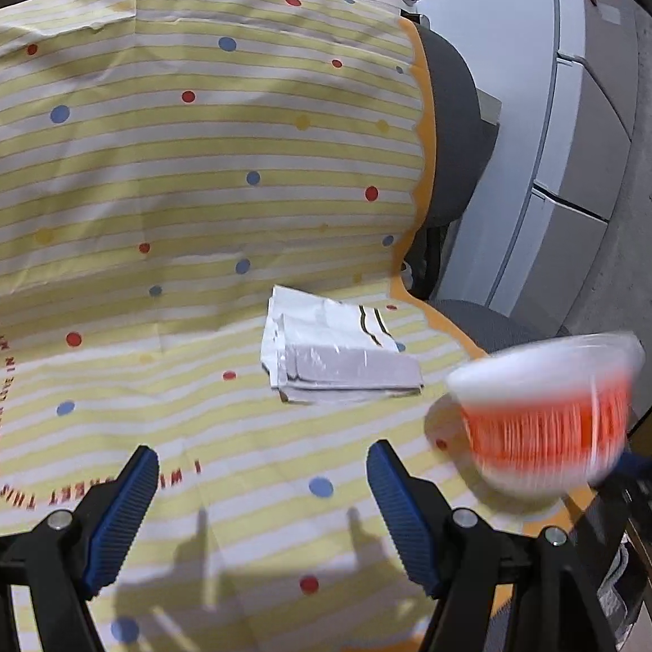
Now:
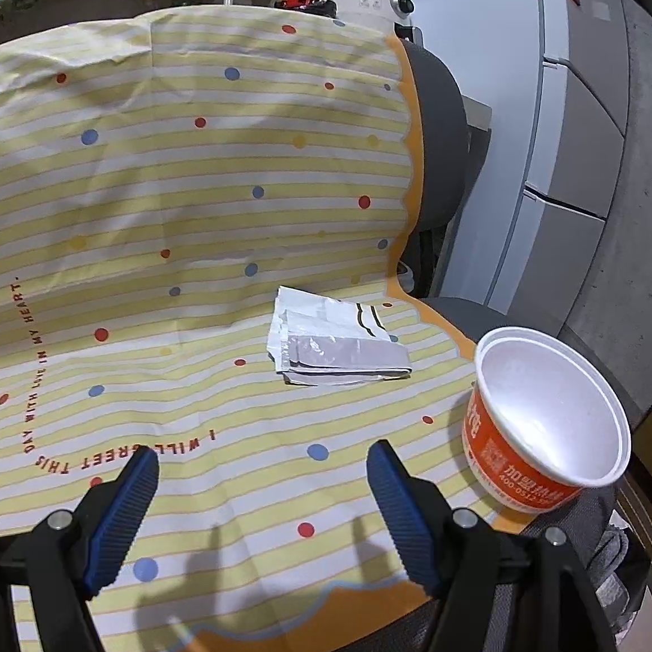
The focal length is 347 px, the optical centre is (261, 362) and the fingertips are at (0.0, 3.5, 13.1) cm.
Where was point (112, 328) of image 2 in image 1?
[85, 332]
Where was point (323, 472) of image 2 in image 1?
[328, 511]
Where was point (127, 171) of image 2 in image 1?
[102, 153]
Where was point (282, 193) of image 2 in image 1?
[281, 180]
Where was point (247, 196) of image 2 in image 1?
[240, 183]
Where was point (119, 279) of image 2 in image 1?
[92, 278]
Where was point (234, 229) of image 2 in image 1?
[225, 220]
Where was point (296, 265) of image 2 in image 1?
[293, 262]
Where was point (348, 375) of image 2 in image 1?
[354, 391]
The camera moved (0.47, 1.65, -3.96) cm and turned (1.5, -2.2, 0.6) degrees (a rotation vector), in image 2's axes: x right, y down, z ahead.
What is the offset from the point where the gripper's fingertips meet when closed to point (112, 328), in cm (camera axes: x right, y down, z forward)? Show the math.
Same point in image 1: (85, 332)
Lens distortion: large, but it mostly cancels out here
With the camera's turn undone = (85, 332) rotated by (-1.5, 2.2, -0.6) degrees = (101, 343)
Shift in y = 343 - 328 = 15 px
Pixels from centre = 343 - 362 = -19 px
Depth = (focal length * move down - pixels from centre * move ahead) / shift = (347 * 1.65 - (-19) * (-3.96)) / 15 = (572.55 - 75.24) / 15 = 497.31 / 15 = 33.2 cm
Right of the camera ≈ -15.3 cm
Down from the camera ≈ -3.5 cm
Offset = (right, down, depth) - fingertips = (-15.3, -3.5, 33.2) - (0.0, 3.5, 13.1) = (-15.3, -7.0, 20.1) cm
Between the fingers? no
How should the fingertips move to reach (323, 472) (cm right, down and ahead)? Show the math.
Same point in image 1: (328, 511)
Lens distortion: too large to triangulate
Depth by eye ≈ 21.4 cm
Right of the camera ≈ 4.0 cm
Down from the camera ≈ 7.1 cm
Offset = (right, down, depth) - fingertips = (4.0, 7.1, 21.4) - (0.0, 3.5, 13.1) = (4.0, 3.6, 8.3) cm
Between the fingers? no
